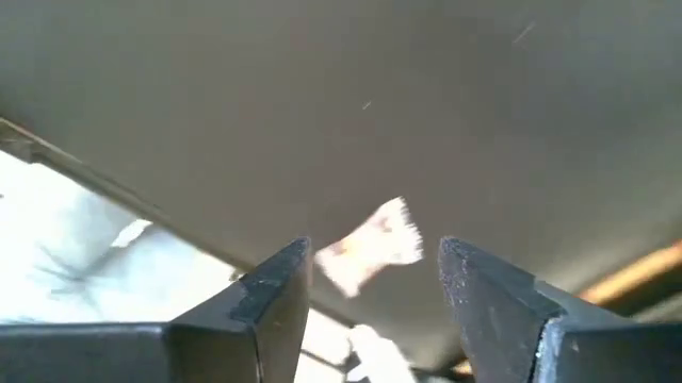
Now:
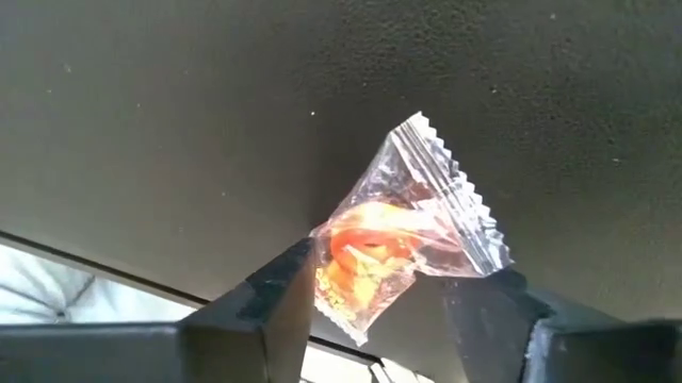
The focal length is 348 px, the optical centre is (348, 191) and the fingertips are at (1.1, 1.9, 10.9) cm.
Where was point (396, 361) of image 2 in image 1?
[374, 326]
